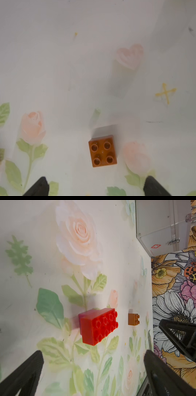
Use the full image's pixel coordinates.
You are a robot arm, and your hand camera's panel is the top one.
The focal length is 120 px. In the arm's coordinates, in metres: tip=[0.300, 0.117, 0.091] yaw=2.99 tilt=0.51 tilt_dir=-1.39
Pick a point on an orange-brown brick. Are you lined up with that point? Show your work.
Orange-brown brick: at (102, 151)
Going straight down, the gripper lands at: (105, 154)
Offset right in the image ≈ -0.004 m
Offset up in the image ≈ 0.004 m
Image right, in the arm's axes = (cos(yaw), sin(yaw)) = (cos(2.99), sin(2.99)) = (-0.989, 0.151)
Image up, in the arm's axes = (-sin(yaw), cos(yaw)) = (-0.151, -0.989)
Move = offset right · image right + offset up · image up = -0.004 · (-0.989, 0.151) + 0.004 · (-0.151, -0.989) = (0.003, -0.005) m
Goal = tip + move = (0.300, 0.117) + (0.003, -0.005) = (0.303, 0.112) m
Length of the move = √(0.003² + (-0.005)²) = 0.006 m
Lined up (within 0.02 m)? 0.006 < 0.02, so yes
